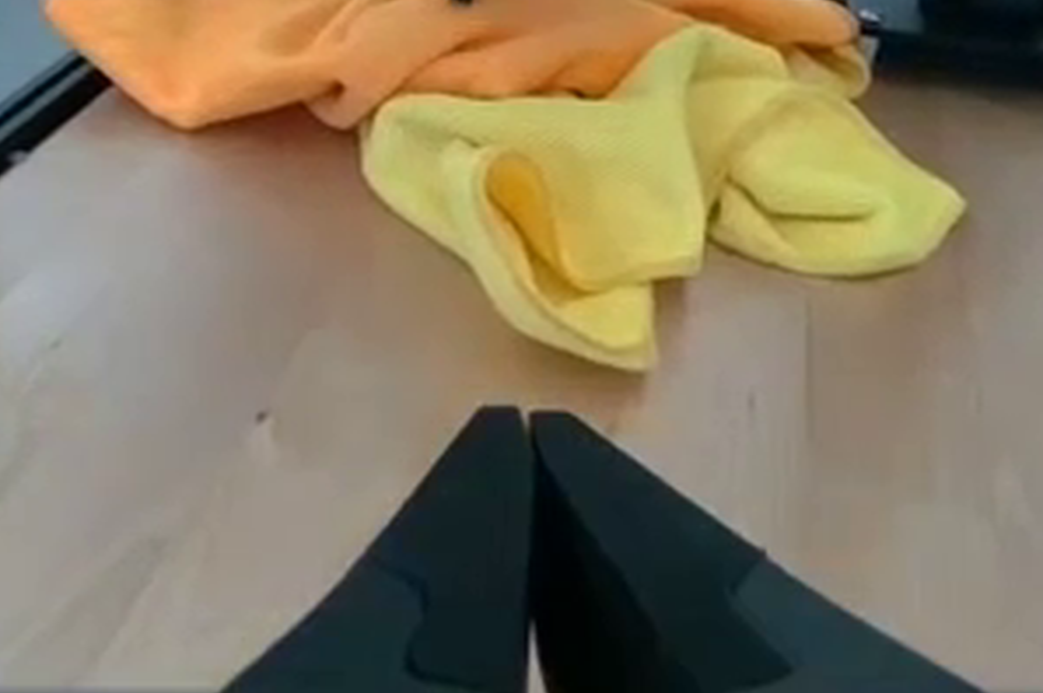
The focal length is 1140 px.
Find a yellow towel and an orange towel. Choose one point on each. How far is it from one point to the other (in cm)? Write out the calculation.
Yellow towel: at (575, 194), depth ≈ 34.6 cm
Orange towel: at (264, 36), depth ≈ 44.6 cm
Offset in the image plane ≈ 12.9 cm
Depth offset = 44.6 - 34.6 = 10.0 cm
Total distance = sqrt(offset in the image plane^2 + depth offset^2) = sqrt(12.9^2 + 10.0^2) = 16.3 cm
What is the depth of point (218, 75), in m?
0.431
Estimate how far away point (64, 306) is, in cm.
35.0
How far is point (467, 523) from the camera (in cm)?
8.2
